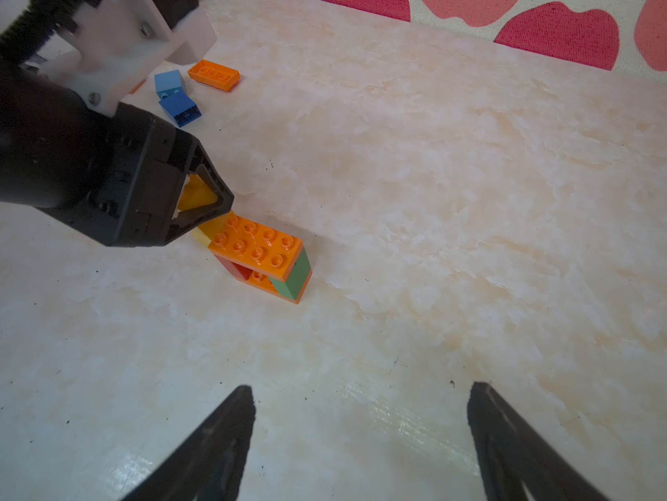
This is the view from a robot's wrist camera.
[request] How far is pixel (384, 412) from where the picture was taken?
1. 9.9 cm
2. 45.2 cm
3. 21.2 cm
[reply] 3. 21.2 cm
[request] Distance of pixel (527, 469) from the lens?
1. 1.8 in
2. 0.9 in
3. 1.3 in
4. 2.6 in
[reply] 4. 2.6 in
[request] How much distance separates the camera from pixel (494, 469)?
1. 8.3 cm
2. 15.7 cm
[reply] 1. 8.3 cm
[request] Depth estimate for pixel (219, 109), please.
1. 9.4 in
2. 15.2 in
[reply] 2. 15.2 in
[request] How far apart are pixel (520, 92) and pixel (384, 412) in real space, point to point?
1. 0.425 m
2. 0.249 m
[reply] 1. 0.425 m
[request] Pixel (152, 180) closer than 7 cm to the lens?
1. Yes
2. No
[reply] 2. No
